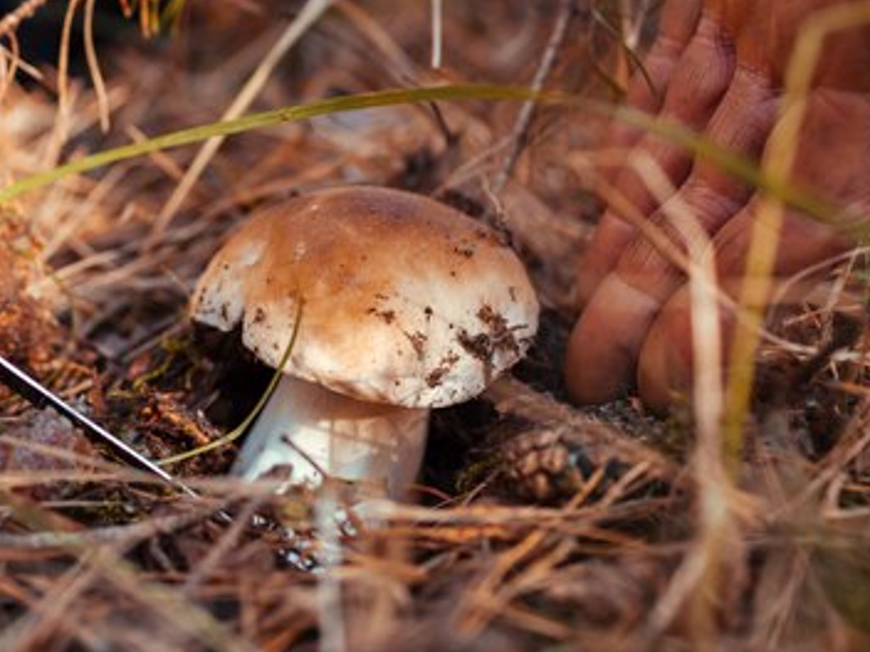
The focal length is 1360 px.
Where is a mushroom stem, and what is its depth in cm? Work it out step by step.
Pixel: (334, 440)
Edges: (248, 433), (423, 448)
Span in pixels = √((423 - 248)² + (448 - 433)²) = 176 px
Physical span ≈ 2.9 cm
Distance = focal length · physical span / span in pixels = 1360 · 2.9 / 176 = 22.4 cm
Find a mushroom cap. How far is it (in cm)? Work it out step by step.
Pixel: (374, 295)
Edges: (206, 270), (535, 322)
Span in pixels = √((535 - 206)² + (322 - 270)²) = 333 px
Physical span ≈ 5.1 cm
Distance = focal length · physical span / span in pixels = 1360 · 5.1 / 333 = 20.8 cm
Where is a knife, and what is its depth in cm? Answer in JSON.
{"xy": [25, 386], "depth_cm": 21.5}
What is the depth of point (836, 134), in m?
0.190
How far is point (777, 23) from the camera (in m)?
0.201
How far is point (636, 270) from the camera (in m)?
0.218
